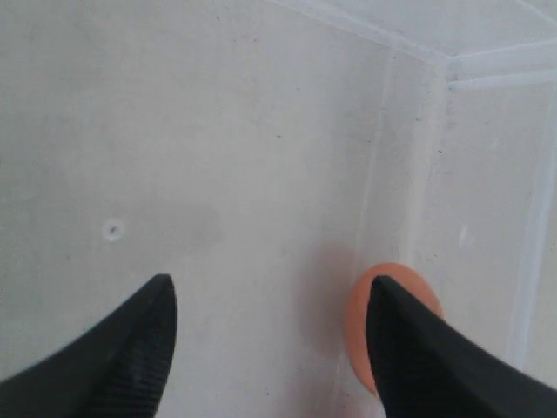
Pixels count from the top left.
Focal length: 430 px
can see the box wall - Yes.
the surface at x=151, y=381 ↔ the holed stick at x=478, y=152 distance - No holed stick in this image.
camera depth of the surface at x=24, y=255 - 141 mm.
